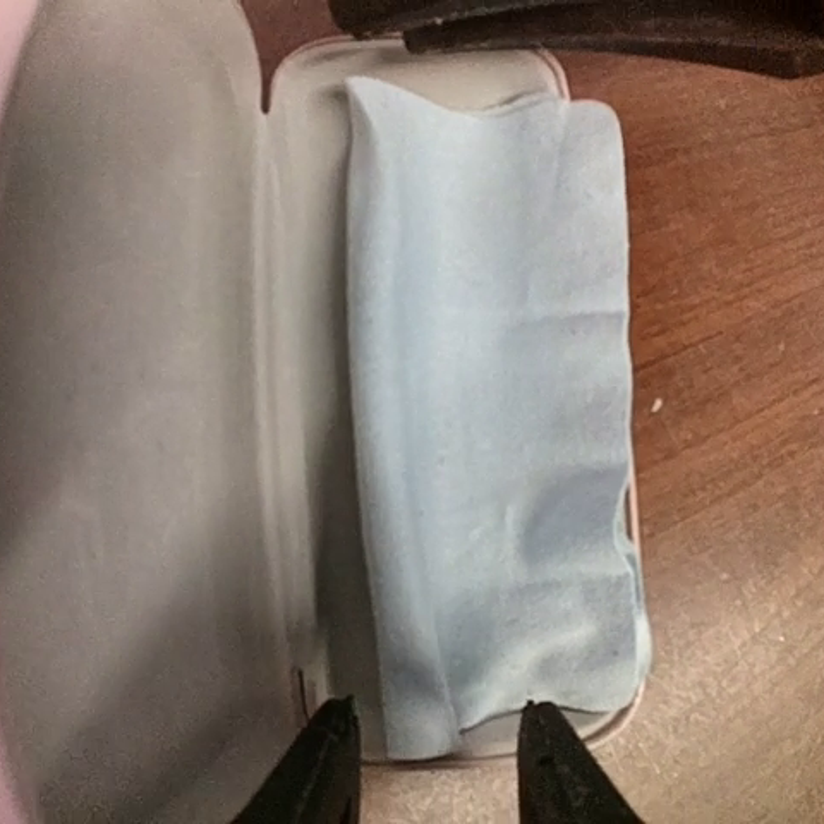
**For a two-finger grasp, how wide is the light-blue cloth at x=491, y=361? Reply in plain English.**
The estimated width of the light-blue cloth at x=491, y=361 is 53 mm.

